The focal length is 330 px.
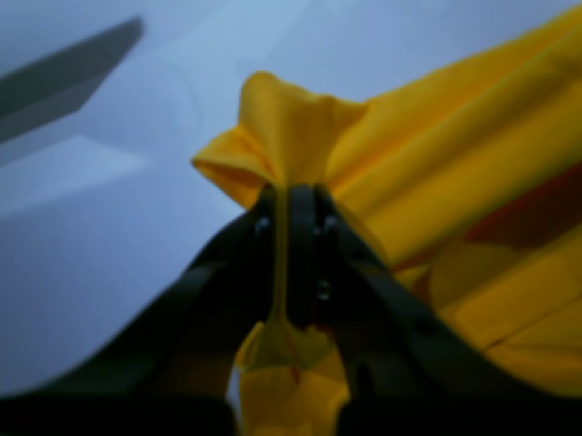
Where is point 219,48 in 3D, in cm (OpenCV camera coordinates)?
(-6.2, -14.7, 28.6)

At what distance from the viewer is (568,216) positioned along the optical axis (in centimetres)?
14.9

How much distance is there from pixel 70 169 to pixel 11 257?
94mm

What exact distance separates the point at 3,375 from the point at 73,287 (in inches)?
3.42

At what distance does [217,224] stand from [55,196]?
0.582 ft

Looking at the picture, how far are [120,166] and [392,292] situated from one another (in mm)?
283

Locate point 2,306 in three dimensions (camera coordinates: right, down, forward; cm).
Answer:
(-24.9, 7.6, 28.0)

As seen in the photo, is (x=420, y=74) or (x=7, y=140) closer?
(x=420, y=74)

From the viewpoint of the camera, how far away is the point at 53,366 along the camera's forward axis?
24.8cm

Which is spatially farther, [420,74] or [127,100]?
[127,100]

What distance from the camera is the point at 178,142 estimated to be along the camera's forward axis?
10.74 inches

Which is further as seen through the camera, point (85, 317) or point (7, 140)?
point (7, 140)

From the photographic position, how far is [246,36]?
11.02 inches

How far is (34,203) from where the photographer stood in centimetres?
30.7

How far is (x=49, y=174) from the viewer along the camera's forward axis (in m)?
0.31

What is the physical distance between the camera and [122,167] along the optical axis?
0.940 feet

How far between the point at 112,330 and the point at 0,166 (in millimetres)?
234

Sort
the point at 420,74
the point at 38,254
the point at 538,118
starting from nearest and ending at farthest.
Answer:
the point at 538,118 < the point at 420,74 < the point at 38,254

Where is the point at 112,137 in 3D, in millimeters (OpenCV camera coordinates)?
(-163, -73, 301)

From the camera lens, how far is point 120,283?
25.2 cm

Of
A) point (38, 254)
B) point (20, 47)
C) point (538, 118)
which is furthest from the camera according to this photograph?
point (20, 47)

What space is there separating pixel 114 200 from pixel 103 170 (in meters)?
0.04

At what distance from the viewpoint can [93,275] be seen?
10.37 inches
